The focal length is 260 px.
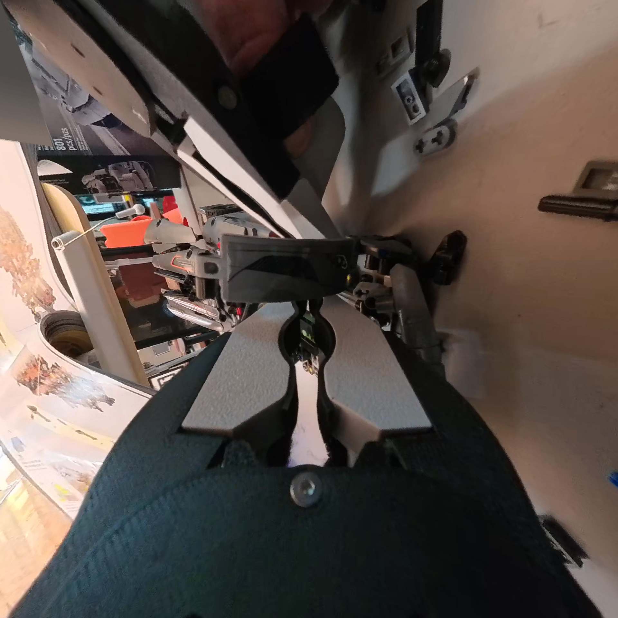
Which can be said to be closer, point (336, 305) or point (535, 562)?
point (535, 562)

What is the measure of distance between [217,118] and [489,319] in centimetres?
12.2

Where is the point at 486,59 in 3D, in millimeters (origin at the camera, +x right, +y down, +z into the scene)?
(57, -81, 84)

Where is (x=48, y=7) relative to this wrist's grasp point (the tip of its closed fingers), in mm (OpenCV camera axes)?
(-68, -63, -84)

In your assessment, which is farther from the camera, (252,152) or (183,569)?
(252,152)

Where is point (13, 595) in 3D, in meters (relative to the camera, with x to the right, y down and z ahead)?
(-3.136, 3.040, 2.753)

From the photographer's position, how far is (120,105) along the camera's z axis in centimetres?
10.4

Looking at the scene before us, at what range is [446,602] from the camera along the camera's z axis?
37 millimetres

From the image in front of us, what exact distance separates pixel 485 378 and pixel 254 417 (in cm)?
10.5

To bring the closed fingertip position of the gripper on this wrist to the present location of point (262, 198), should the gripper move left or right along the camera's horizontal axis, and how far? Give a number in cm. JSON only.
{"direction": "left", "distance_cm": 2.0}

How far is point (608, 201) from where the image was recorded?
0.069 meters

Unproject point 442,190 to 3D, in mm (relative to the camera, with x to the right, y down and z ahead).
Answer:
(55, -49, 107)

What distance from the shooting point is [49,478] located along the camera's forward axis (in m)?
0.389

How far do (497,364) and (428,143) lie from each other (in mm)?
95

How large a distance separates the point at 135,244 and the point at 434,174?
1825 millimetres

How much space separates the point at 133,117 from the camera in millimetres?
109

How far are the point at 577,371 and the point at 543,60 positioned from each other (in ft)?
0.315

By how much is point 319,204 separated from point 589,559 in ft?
0.596

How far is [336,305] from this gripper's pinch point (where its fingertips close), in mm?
46

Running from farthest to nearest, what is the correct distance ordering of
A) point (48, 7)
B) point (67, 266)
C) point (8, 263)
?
1. point (8, 263)
2. point (67, 266)
3. point (48, 7)

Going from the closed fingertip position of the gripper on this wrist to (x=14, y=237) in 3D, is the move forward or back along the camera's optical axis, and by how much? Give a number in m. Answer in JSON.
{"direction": "forward", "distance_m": 0.136}

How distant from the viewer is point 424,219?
117 mm

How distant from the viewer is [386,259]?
11.9 centimetres

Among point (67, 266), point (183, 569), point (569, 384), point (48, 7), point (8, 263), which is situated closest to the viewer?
point (183, 569)

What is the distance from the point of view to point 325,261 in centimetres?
10.0

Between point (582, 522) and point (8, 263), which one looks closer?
point (582, 522)

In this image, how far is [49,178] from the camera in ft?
1.286
